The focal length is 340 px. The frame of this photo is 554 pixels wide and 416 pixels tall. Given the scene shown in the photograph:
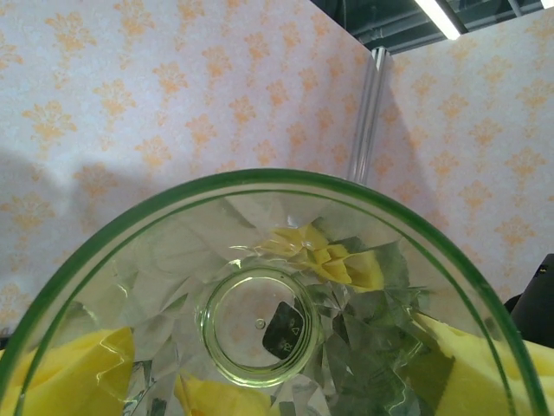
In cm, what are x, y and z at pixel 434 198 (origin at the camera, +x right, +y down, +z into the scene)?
(33.6, -2.1, 70.2)

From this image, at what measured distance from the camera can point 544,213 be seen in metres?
0.560

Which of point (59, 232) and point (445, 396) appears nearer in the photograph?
point (445, 396)

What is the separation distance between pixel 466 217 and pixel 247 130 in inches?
17.76

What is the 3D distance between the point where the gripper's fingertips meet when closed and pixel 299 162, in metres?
0.655

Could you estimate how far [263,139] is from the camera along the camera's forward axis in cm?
66.8

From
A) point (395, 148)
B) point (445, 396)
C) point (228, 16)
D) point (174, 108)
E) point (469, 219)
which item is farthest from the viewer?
point (395, 148)

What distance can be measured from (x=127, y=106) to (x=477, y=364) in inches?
21.25

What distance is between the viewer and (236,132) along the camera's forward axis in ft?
2.062

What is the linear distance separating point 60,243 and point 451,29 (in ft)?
8.445

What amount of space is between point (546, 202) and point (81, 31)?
758 mm

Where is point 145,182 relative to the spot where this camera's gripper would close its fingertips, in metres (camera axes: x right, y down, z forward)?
(-0.200, -0.076, 0.439)

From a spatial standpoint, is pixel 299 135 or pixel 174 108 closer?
pixel 174 108

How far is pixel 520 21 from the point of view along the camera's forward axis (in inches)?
24.74

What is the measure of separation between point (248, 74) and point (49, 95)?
0.328 meters

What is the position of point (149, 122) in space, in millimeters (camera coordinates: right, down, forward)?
(-192, -134, 527)

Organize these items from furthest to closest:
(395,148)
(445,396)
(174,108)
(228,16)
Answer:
(395,148), (228,16), (174,108), (445,396)

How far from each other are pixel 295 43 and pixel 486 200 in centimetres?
48.1

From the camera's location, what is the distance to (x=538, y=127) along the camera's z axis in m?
0.583

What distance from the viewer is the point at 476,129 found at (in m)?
0.660

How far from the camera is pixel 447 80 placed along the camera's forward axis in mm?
717

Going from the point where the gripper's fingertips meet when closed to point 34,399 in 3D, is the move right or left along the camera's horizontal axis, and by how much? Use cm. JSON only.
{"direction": "left", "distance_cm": 4.1}

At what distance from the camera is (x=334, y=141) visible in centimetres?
79.5

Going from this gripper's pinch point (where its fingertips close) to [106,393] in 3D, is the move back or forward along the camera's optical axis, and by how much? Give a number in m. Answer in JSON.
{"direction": "back", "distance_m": 0.019}

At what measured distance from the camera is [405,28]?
8.588ft

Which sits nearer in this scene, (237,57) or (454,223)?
(237,57)

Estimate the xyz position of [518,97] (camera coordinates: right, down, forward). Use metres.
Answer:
(0.447, -0.202, 0.612)
